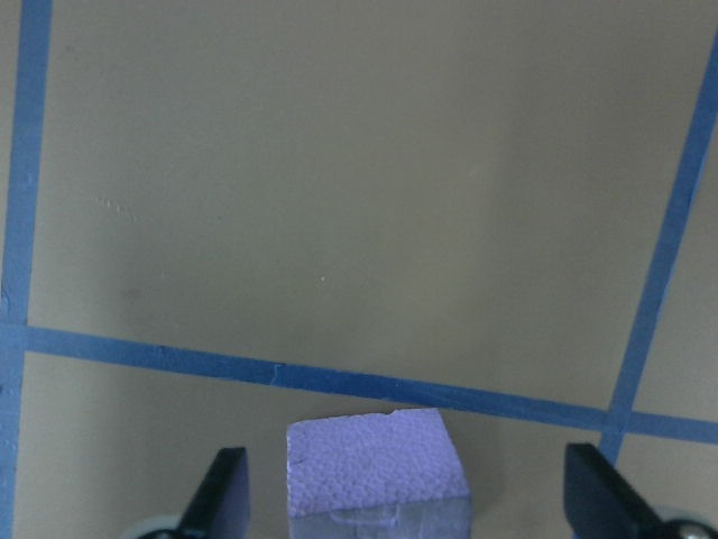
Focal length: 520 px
Prompt: Distance of the spot at (116, 491) from the lens? A rough figure will do.
Response: 8 inches

Prompt: Distance of the purple block near (377, 460) relative to the spot at (221, 91)? A rough figure will do.
Response: 5 inches

Prompt: What's the camera's distance to the purple block near (377, 460)? A rough figure will do.
Response: 7 inches

Prompt: distance camera the spot at (390, 301)
A rough figure will do.
Response: 8 inches

Prompt: Work out how far the spot at (84, 249) is from the camera's viewpoint. A rough figure will do.
Response: 7 inches

Prompt: How far is the spot at (221, 91) from me, looking through this camera? A rough figure will do.
Response: 7 inches

Prompt: Depth reading at the spot at (557, 283)? A rough figure will do.
Response: 8 inches

